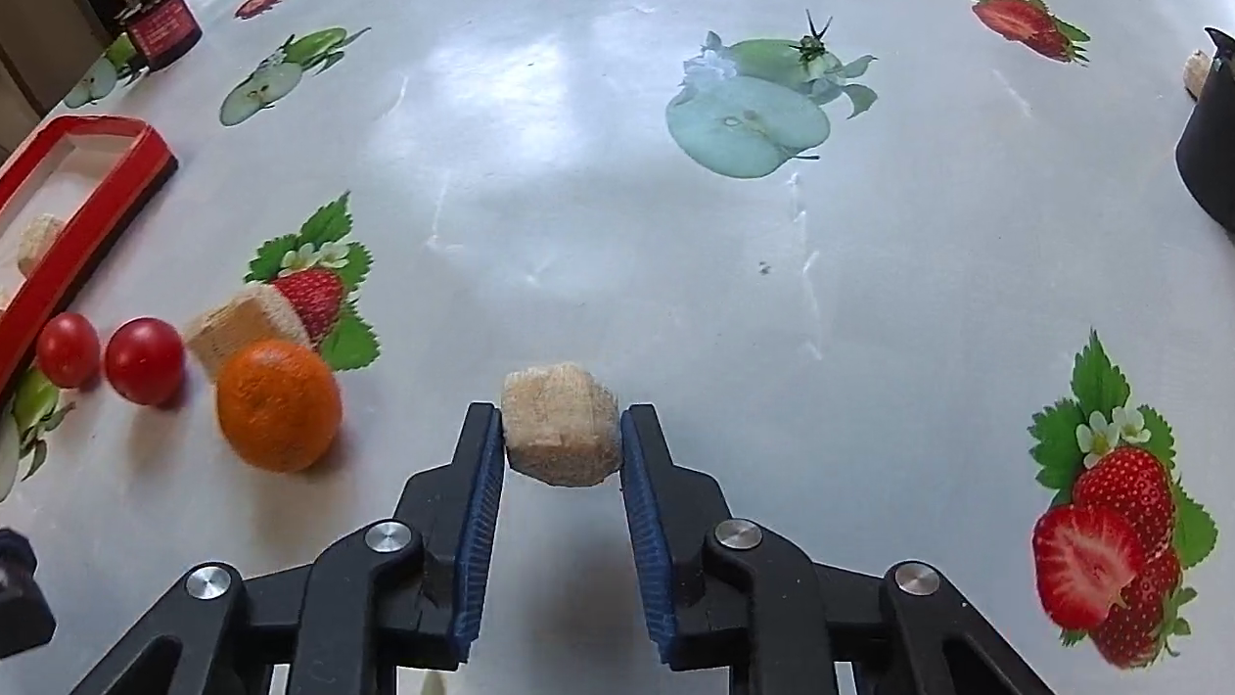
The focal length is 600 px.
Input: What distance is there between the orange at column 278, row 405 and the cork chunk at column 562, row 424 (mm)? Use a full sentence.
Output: The straight-line distance between the orange and the cork chunk is 78 millimeters.
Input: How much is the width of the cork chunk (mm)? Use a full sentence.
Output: The true width of the cork chunk is 23 millimeters.
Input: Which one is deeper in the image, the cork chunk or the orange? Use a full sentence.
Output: Of the orange and the cork chunk, the more remote from the camera is the orange.
